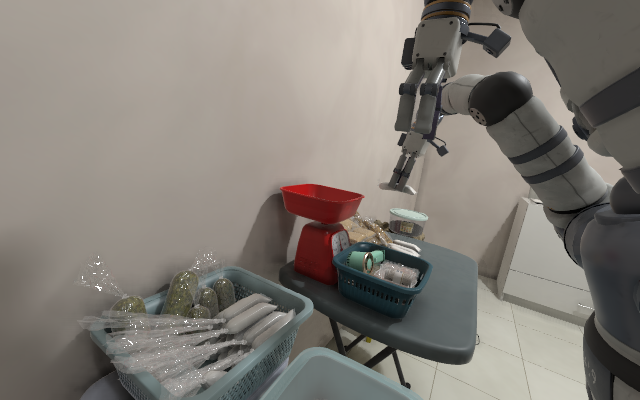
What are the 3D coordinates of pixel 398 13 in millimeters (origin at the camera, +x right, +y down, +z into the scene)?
(380, -902, 1295)

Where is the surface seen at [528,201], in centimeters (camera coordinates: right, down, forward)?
(161.1, 1.2, 207.0)

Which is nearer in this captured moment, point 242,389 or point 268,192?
point 242,389

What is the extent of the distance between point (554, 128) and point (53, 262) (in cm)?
77.8

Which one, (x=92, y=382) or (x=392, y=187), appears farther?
(x=392, y=187)

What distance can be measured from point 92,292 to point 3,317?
95mm

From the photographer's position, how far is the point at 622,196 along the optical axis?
29.1 centimetres

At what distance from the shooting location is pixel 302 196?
70.1cm

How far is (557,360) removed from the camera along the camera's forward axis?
153.3cm

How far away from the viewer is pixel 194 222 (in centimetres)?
57.2

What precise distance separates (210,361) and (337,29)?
982 mm

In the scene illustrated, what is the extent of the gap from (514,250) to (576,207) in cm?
195.9

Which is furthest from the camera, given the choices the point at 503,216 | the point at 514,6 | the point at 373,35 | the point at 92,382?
the point at 503,216

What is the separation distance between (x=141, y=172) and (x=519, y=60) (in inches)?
112.95

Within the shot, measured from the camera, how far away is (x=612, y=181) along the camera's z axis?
203.2 centimetres

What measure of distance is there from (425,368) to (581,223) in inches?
49.70

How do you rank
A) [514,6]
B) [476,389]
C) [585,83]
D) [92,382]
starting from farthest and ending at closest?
[476,389] > [92,382] > [514,6] > [585,83]

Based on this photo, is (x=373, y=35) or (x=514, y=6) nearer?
(x=514, y=6)

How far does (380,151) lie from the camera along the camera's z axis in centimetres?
150.3

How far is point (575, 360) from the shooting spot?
155.2cm

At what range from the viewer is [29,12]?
31.7 cm

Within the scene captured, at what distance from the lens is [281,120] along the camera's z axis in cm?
73.9

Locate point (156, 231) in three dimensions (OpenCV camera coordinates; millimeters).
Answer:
(-308, 59, 505)
